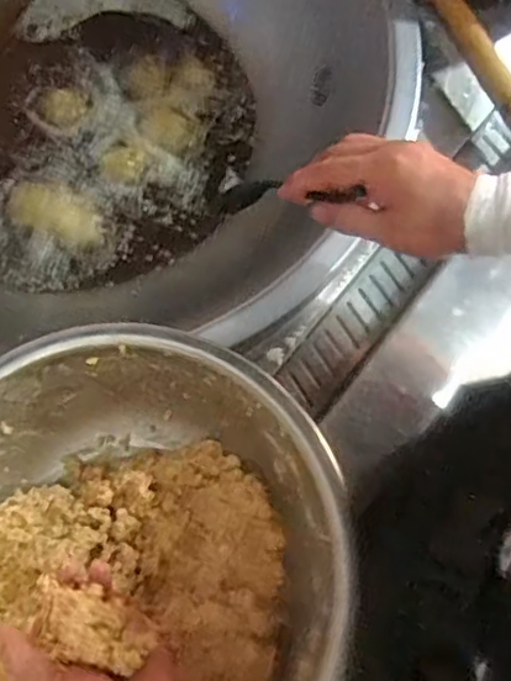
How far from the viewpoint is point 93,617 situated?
44.9cm

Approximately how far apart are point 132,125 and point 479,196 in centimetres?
54.3

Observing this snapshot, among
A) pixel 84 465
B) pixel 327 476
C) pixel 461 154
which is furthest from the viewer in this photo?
pixel 461 154

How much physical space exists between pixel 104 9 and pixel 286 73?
0.947 ft

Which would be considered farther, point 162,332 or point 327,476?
point 162,332

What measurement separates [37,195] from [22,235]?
57 millimetres

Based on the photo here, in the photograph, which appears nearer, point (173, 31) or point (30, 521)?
point (30, 521)

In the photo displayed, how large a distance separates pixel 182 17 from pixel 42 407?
0.61m

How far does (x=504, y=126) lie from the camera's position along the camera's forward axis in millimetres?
800

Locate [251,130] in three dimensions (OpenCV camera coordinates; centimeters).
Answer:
(-0.8, -27.7, 91.6)

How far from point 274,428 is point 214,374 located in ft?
0.21

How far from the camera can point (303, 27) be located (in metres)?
0.86

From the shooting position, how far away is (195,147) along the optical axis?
89.8 cm

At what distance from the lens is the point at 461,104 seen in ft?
2.65

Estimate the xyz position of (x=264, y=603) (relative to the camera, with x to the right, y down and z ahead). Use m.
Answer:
(0.005, 0.210, 0.574)

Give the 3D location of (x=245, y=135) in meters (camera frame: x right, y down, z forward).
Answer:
(-0.016, -0.270, 0.914)

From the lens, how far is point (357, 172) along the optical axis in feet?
1.65

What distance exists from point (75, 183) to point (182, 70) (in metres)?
0.22

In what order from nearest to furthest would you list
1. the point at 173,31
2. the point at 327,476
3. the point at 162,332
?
the point at 327,476 < the point at 162,332 < the point at 173,31

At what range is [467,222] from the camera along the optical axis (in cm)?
49.0

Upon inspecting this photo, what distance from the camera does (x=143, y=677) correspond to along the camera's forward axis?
46.0cm

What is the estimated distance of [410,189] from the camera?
0.49 metres
